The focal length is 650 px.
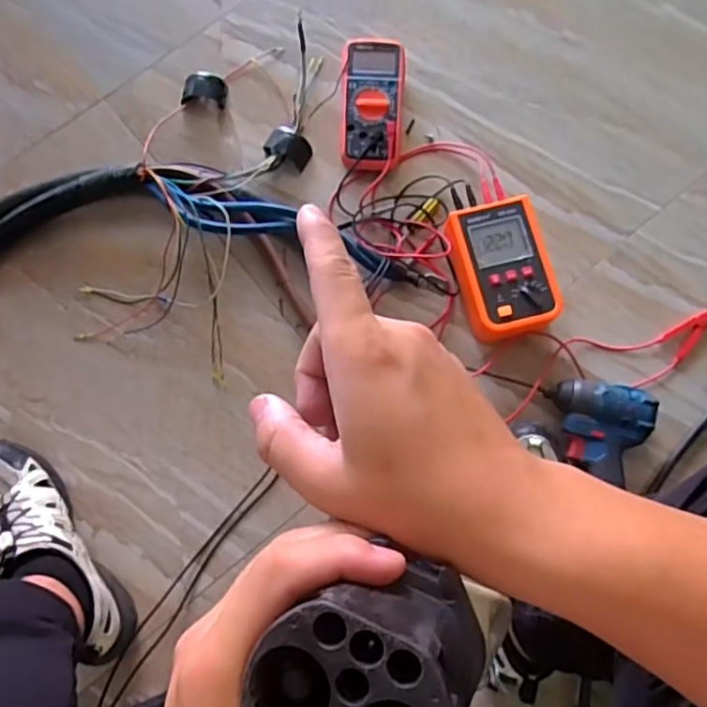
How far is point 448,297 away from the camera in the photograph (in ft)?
2.702

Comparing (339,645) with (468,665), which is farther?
(468,665)

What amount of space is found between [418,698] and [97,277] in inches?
30.78

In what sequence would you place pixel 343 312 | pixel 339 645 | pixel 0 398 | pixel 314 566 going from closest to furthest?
pixel 339 645 → pixel 314 566 → pixel 343 312 → pixel 0 398

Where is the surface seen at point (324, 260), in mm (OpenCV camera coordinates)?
(-11, -37, 259)

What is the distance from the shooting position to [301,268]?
2.756 ft

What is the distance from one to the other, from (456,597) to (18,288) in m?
0.787

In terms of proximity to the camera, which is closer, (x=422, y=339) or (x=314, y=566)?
(x=314, y=566)

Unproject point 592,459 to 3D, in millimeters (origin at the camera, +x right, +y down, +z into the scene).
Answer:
(276, 123, 748)

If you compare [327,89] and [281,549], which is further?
[327,89]

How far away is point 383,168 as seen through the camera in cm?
84.6

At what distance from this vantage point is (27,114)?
2.982ft

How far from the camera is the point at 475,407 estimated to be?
9.75 inches

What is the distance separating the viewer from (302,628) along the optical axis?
192 mm

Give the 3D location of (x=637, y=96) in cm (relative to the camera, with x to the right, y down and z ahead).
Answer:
(40.8, -37.0, 92.9)

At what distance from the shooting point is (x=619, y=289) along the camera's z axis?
0.840 m

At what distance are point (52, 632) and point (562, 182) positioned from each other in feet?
2.582

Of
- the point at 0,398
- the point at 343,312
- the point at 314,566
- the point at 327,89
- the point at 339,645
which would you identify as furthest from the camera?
the point at 327,89

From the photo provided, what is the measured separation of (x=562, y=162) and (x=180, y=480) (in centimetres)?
66.0

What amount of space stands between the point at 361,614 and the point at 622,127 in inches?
35.72

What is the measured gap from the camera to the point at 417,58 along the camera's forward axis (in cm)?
91.8

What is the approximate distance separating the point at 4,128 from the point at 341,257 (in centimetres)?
85.0

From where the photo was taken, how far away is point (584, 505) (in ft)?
0.747
